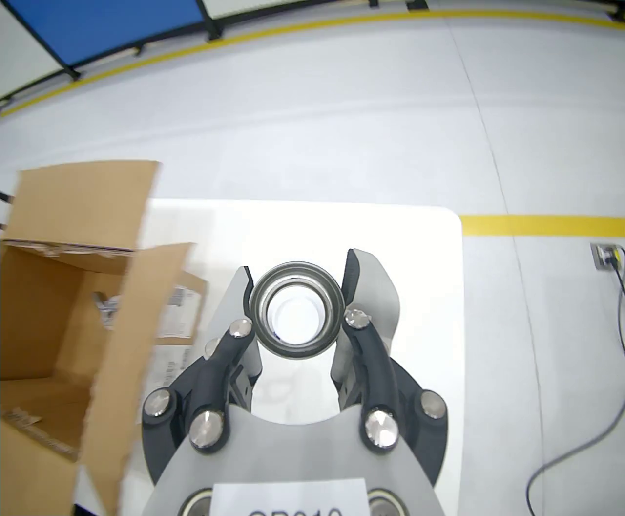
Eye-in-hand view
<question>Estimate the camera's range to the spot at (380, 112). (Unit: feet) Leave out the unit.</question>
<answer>3.8</answer>
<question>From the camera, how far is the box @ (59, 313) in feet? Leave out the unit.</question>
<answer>1.4</answer>
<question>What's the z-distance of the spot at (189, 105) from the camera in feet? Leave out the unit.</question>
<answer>4.8</answer>
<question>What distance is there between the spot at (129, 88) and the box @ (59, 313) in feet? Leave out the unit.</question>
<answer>6.7</answer>
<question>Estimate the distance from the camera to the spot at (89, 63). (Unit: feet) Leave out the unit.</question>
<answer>5.8</answer>
